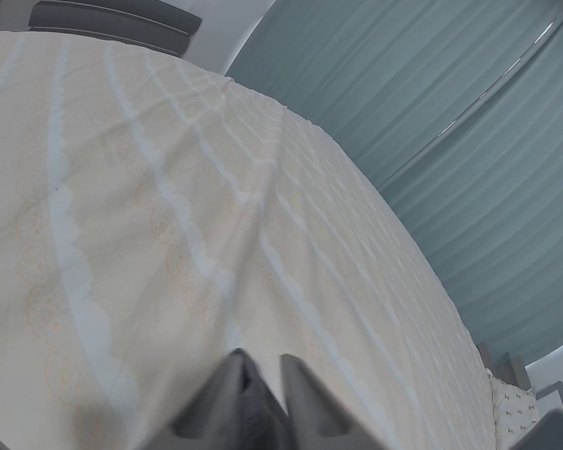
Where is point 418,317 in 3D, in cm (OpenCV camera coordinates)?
(27.6, 17.5, 35.9)

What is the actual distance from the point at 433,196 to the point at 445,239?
0.258 meters

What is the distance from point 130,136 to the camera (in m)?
0.161

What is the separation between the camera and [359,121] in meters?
1.277

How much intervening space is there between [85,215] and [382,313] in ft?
1.068

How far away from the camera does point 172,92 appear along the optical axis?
274mm

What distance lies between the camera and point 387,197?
1254 mm

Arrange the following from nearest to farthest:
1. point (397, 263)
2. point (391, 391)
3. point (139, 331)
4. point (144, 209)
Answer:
point (139, 331) → point (144, 209) → point (391, 391) → point (397, 263)

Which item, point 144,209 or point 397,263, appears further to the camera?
point 397,263

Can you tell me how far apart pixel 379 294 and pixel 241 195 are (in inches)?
9.30

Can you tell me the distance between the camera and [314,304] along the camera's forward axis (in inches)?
7.08

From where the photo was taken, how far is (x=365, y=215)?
0.505 meters

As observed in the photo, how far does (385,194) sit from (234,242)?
1.305 m

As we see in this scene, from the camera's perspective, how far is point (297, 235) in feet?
0.767

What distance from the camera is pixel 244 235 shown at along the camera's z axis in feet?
0.567

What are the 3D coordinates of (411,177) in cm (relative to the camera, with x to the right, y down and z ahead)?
(76.8, -28.9, 116.1)

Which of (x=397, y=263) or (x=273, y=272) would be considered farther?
(x=397, y=263)

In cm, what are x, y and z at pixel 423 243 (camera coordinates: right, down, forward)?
(86.5, 9.6, 116.9)

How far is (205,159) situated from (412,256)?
704mm

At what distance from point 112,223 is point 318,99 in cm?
160.7

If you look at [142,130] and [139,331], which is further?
[142,130]

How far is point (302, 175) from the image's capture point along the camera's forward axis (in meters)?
0.374

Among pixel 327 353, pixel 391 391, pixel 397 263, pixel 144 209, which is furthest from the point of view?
pixel 397 263
